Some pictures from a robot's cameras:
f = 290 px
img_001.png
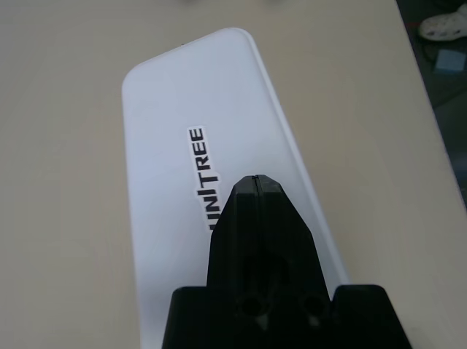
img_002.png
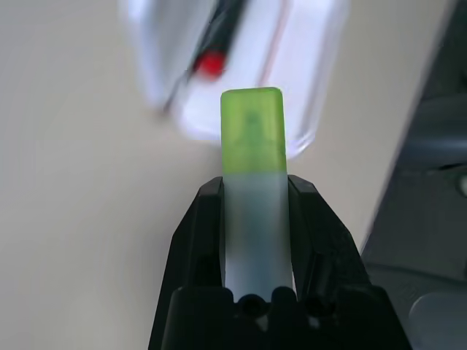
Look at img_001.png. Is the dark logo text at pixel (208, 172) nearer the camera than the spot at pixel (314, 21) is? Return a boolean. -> true
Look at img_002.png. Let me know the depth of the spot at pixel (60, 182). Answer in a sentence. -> The z-distance from the camera to the spot at pixel (60, 182) is 17.7 centimetres.
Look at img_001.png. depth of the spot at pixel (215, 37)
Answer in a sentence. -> The spot at pixel (215, 37) sits 16.4 centimetres from the camera.
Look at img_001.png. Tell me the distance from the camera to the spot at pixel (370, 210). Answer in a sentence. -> The z-distance from the camera to the spot at pixel (370, 210) is 13.0 centimetres.
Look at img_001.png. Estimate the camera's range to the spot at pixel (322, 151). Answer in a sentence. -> Measured from the camera, the spot at pixel (322, 151) is 14.7 centimetres away.
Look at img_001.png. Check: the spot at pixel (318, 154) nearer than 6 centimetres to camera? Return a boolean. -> false
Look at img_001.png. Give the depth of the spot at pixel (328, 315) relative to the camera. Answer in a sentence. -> Measured from the camera, the spot at pixel (328, 315) is 5.8 centimetres away.
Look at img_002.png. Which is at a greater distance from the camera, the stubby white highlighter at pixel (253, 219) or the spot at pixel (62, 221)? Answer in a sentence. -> As for the stubby white highlighter at pixel (253, 219) and the spot at pixel (62, 221), the farther away is the spot at pixel (62, 221).
